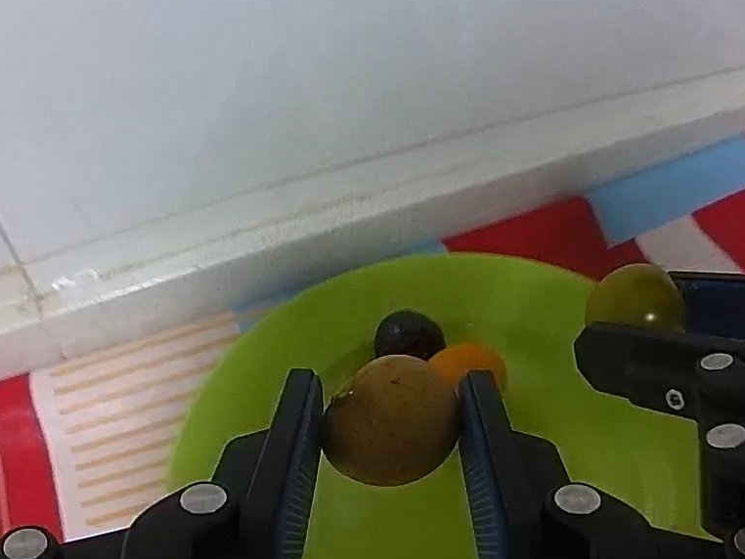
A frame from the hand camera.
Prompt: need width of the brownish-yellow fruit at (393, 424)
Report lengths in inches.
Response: The brownish-yellow fruit at (393, 424): about 1.0 in.

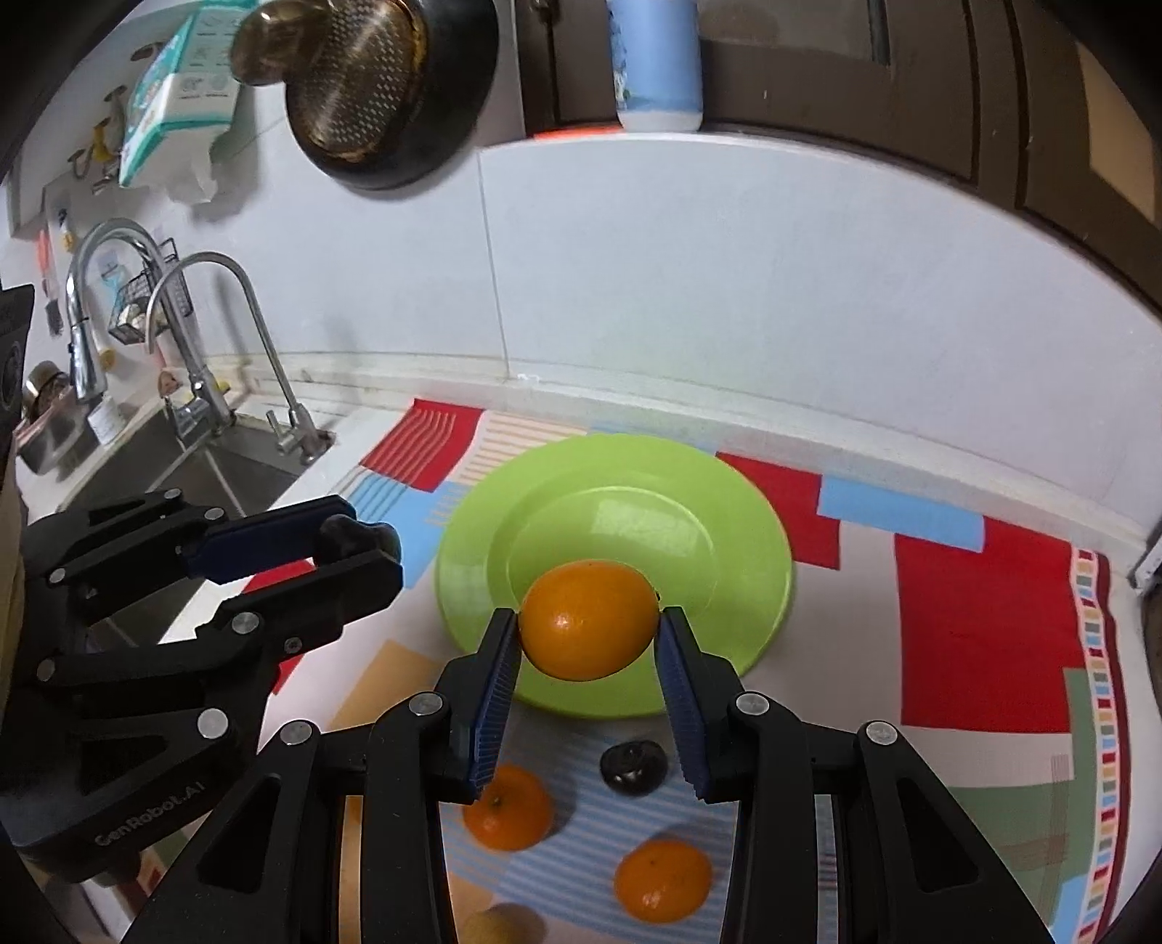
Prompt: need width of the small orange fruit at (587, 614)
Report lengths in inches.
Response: The small orange fruit at (587, 614): about 1.4 in.

